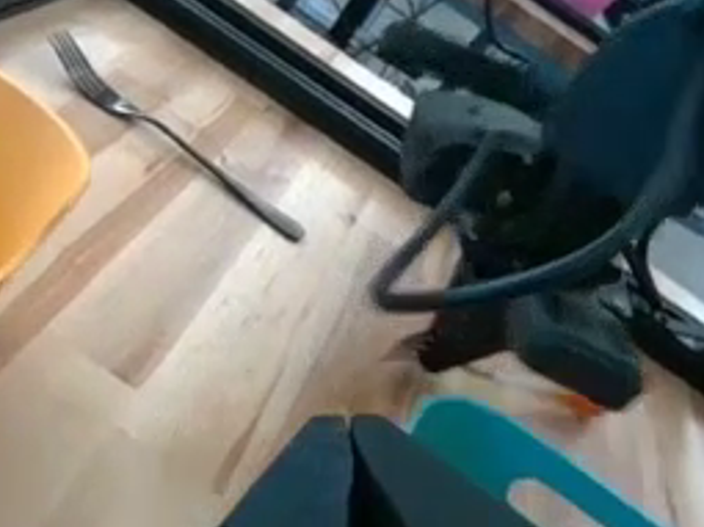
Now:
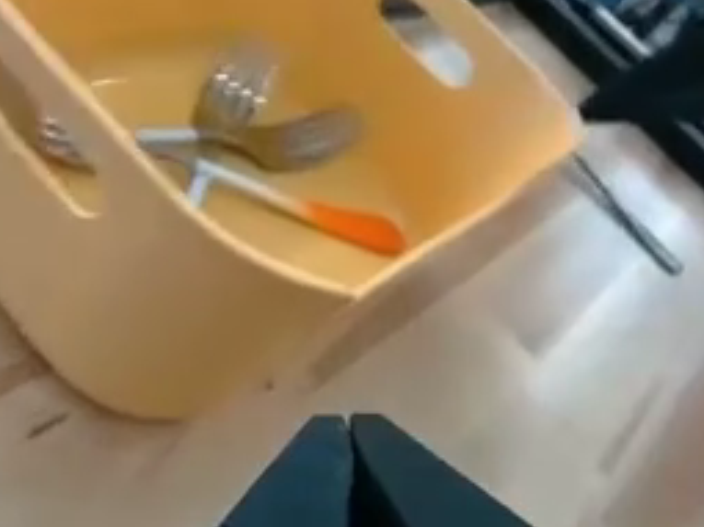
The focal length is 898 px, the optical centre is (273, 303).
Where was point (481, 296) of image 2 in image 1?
[67, 337]
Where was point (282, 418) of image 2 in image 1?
out of view
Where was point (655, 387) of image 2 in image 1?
[277, 374]
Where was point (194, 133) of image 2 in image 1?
out of view
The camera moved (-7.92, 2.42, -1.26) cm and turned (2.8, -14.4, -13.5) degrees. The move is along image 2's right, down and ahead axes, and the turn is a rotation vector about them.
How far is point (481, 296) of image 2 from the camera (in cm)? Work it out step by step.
In image 1: (67, 337)
Lens distortion: small
With the camera's turn undone = (67, 337) rotated by (-2.8, 14.4, 13.5) degrees = (287, 358)
Disparity in x = 287 - 481 = -194 px
Pixels from centre = 287 - 273 = 14 px
Depth = (focal length · move right - pixels from centre · move ahead) / disparity = (898 · (-7.92) - 14 · (-1.26)) / (-194) = (-7112.16 - (-17.64)) / (-194) = -7094.52 / (-194) = 36.6 cm
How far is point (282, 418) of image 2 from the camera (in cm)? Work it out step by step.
In image 1: out of view, so can't triangulate
Estimated depth ≈ 26.0 cm
